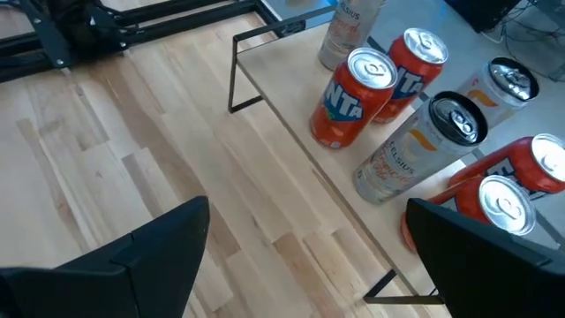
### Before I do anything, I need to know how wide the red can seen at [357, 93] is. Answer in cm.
6.1 cm

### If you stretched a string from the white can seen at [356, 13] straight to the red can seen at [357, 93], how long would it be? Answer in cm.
13.4 cm

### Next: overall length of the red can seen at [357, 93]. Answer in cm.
12.7 cm

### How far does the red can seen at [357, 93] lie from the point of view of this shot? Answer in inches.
11.3 in

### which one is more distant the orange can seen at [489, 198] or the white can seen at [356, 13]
The white can

